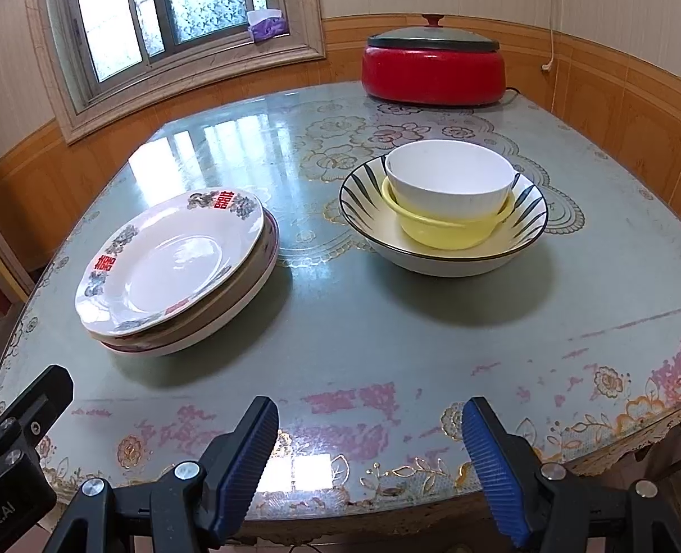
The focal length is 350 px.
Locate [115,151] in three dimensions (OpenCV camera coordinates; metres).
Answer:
(-1.166, -0.667, 1.421)

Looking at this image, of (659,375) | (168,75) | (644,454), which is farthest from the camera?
(168,75)

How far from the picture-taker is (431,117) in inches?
22.46

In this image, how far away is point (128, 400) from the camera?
23.1cm

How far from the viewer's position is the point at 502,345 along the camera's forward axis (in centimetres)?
22.6

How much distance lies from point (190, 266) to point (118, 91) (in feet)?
5.280

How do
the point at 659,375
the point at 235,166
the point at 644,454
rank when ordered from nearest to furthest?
the point at 659,375
the point at 235,166
the point at 644,454

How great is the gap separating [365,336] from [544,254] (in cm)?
19.2

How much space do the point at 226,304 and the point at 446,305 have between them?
167 mm

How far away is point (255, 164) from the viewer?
1.624 ft

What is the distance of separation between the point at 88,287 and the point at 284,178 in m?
0.281

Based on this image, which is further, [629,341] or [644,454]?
[644,454]

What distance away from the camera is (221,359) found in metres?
0.251

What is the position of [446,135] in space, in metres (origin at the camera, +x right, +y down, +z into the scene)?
(0.166, -0.232, 0.505)

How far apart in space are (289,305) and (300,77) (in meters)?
1.400

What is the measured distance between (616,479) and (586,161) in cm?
96.4

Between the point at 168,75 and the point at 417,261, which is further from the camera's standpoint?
the point at 168,75

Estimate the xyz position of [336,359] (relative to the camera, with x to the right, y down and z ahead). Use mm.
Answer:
(-3, 58, 239)

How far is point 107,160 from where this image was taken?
144.4 cm

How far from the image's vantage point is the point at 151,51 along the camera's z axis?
1.212 meters

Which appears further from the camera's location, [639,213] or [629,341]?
[639,213]

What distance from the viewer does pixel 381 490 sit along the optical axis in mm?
169

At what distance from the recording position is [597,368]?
0.197 meters
